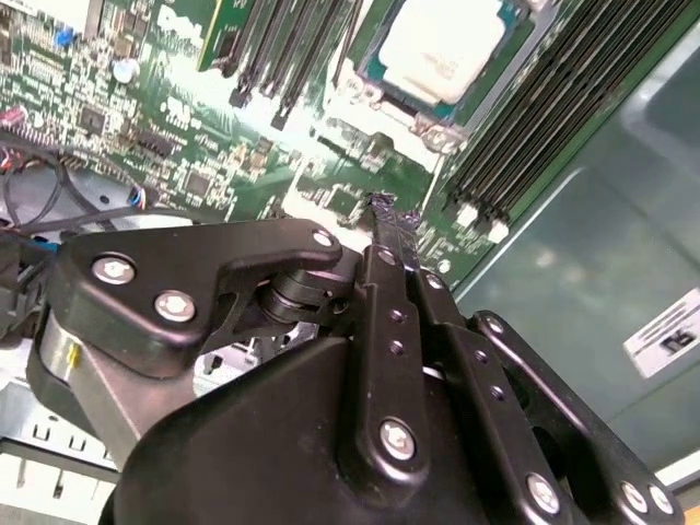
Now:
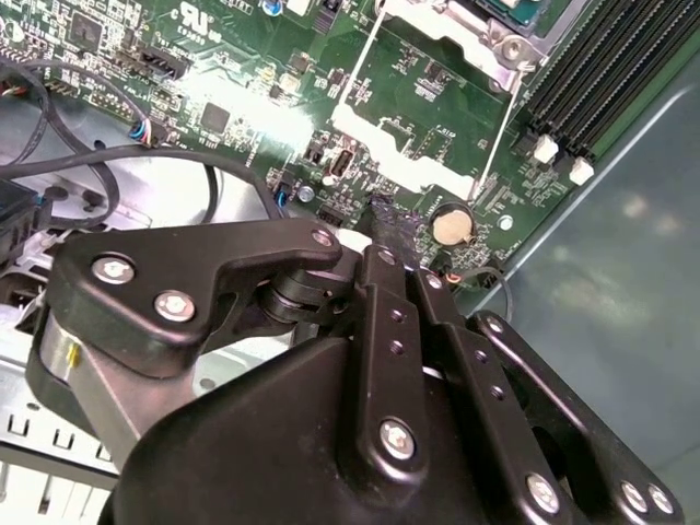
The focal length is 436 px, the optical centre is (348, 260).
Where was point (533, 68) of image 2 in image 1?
[454, 150]
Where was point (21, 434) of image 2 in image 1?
[43, 439]
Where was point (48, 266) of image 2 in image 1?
hidden
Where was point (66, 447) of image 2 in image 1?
[79, 450]
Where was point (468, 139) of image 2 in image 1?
[408, 202]
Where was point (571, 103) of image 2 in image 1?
[489, 176]
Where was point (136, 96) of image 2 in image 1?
[133, 167]
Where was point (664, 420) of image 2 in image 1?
hidden
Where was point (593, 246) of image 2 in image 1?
[507, 294]
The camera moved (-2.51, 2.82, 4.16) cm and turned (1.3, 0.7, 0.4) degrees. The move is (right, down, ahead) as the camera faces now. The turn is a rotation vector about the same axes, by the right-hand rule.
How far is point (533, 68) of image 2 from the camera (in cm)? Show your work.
Match in image 1: (454, 150)
Lens distortion: small
Corrected for the turn = (454, 150) rotated by (-1.3, -0.7, -0.4) degrees = (447, 160)
Parallax in y = 160 - 68 = 92 px
Pixels from centre = 160 - 260 = -100 px
Depth = (focal length * move down - pixels from centre * move ahead) / parallax = (436 * 2.82 - (-100) * 4.16) / 92 = (1229.52 - (-416)) / 92 = 1645.52 / 92 = 17.9 cm
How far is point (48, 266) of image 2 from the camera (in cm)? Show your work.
Match in image 1: hidden, so can't triangulate
Depth by eye ~ 19.4 cm
